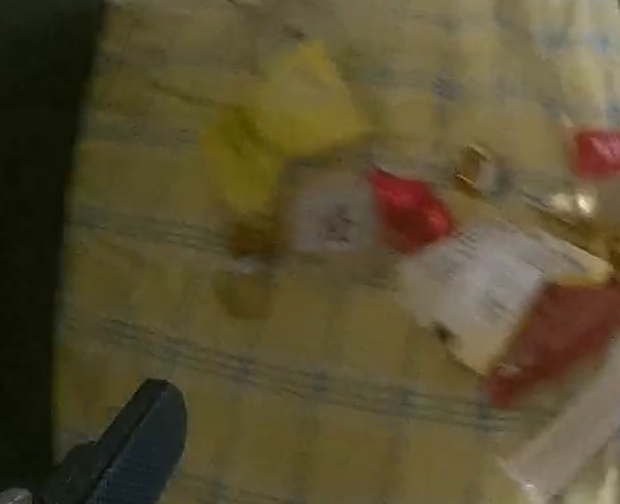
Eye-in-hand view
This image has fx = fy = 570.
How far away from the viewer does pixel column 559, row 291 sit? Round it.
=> Measured from the camera, pixel column 559, row 291 is 20 cm away.
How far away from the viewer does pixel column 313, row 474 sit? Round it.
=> Measured from the camera, pixel column 313, row 474 is 18 cm away.
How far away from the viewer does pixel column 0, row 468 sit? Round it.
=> Measured from the camera, pixel column 0, row 468 is 17 cm away.
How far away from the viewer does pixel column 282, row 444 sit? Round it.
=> Measured from the camera, pixel column 282, row 444 is 19 cm away.
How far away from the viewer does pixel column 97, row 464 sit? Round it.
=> Measured from the camera, pixel column 97, row 464 is 8 cm away.
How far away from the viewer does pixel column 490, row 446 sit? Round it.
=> Measured from the camera, pixel column 490, row 446 is 18 cm away.
